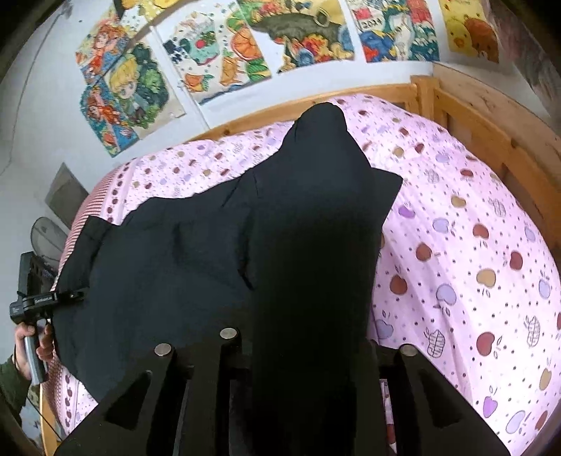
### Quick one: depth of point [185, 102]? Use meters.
0.57 meters

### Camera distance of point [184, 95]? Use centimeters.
55 centimeters

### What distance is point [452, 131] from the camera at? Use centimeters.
39 centimeters

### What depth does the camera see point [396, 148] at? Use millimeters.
251 millimeters

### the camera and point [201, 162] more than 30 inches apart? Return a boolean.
False

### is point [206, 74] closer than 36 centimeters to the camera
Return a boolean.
False

